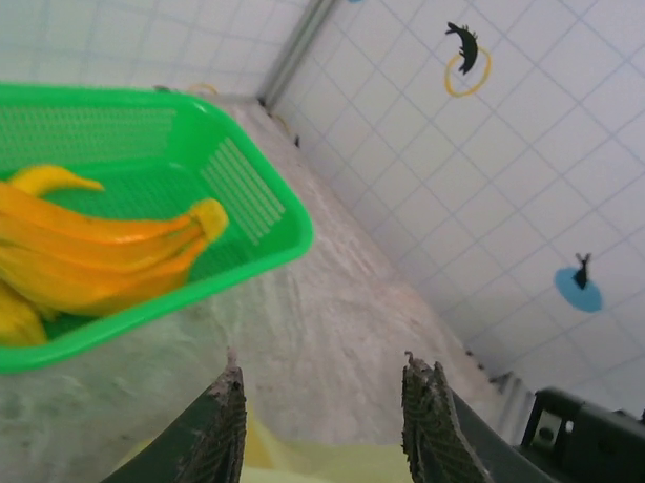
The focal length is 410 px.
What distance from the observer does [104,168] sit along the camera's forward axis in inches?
19.28

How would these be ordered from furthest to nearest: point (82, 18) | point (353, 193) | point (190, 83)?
1. point (353, 193)
2. point (190, 83)
3. point (82, 18)

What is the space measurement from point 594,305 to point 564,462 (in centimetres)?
56.5

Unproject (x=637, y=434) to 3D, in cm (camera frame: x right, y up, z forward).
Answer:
(12.7, -7.8, 16.5)

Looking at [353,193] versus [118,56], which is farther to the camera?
[353,193]

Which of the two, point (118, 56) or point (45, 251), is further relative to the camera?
point (118, 56)

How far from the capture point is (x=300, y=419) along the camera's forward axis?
0.44m

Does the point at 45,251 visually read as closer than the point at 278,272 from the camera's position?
Yes

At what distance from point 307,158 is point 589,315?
59.4 centimetres

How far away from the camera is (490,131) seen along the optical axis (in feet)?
2.20

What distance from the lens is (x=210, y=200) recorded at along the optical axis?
42.8cm

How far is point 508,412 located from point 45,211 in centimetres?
69.5

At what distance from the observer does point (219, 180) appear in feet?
1.84

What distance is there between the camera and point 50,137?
421mm

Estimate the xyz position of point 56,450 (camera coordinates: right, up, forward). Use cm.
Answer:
(-20.4, -16.0, 30.8)

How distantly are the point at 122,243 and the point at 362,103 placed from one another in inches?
21.17

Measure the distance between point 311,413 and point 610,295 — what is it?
50.1 cm

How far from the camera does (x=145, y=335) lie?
40.3 centimetres

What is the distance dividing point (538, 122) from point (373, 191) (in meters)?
0.31

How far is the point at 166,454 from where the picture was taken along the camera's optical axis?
65mm

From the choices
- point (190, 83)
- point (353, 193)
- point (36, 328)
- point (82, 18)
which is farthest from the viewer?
point (353, 193)

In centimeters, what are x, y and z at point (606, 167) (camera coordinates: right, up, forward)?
(41.2, 10.7, 59.5)

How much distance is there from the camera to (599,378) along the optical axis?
0.67 meters
